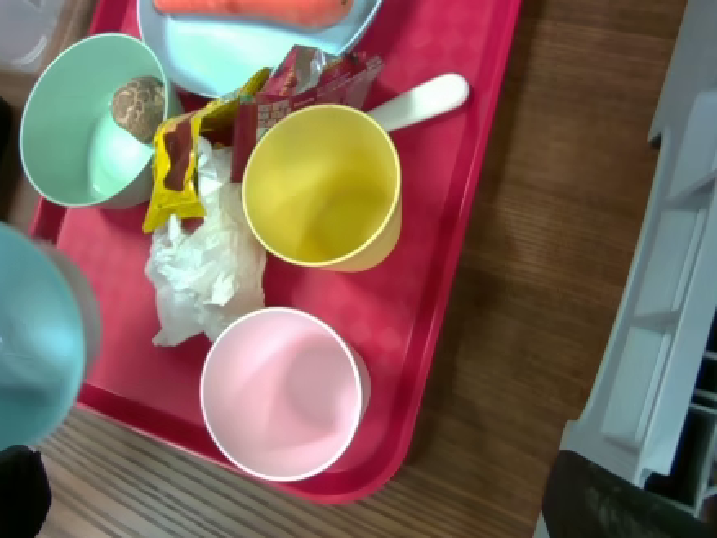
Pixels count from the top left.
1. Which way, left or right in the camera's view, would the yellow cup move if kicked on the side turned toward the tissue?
right
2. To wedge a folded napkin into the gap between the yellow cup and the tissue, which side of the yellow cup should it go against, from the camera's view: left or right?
left
